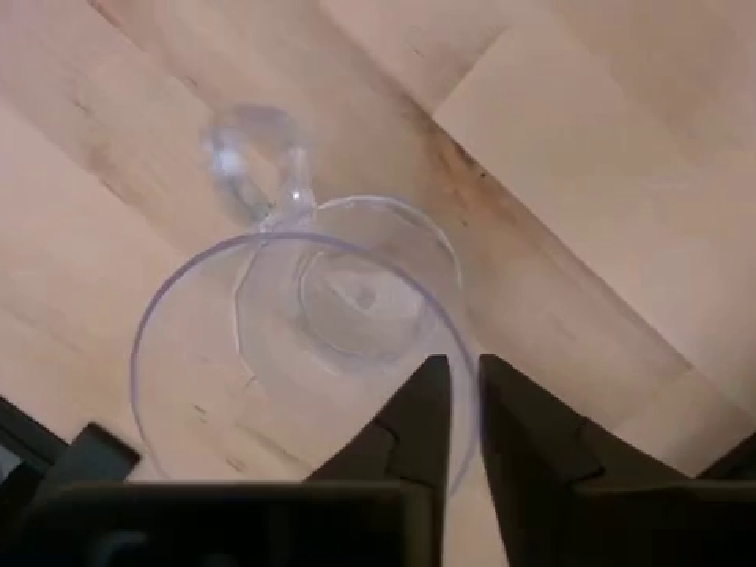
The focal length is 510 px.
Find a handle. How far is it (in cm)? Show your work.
Position in the image: (255, 166)
Edge pixels: (245, 104), (273, 225)
Apparent span = √((273 − 245)² + (225 − 104)²) = 124 px
True span ≈ 3.9 cm
Depth = focal length × true span ÷ apparent span = 510 × 3.9 ÷ 124 = 16.0 cm
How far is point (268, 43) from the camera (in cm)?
15.6
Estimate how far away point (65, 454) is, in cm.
20.3
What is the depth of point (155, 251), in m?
0.181
